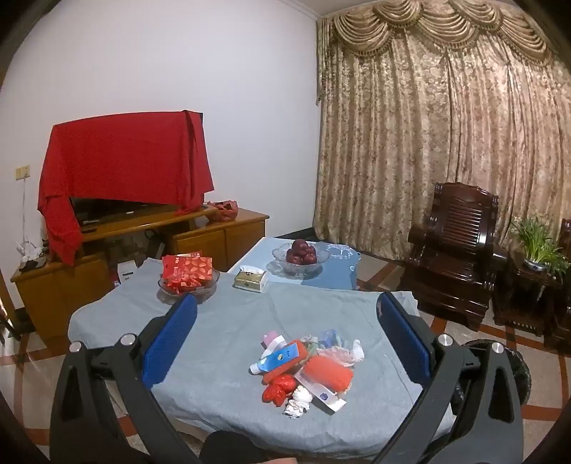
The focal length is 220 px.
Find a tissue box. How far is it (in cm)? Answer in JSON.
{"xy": [251, 279], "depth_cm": 82.2}
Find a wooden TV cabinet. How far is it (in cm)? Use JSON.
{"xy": [143, 243], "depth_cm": 141.5}
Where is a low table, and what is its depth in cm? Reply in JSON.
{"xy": [221, 336], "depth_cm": 58.2}
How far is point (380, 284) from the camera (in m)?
1.805
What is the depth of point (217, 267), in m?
1.532
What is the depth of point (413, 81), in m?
1.663
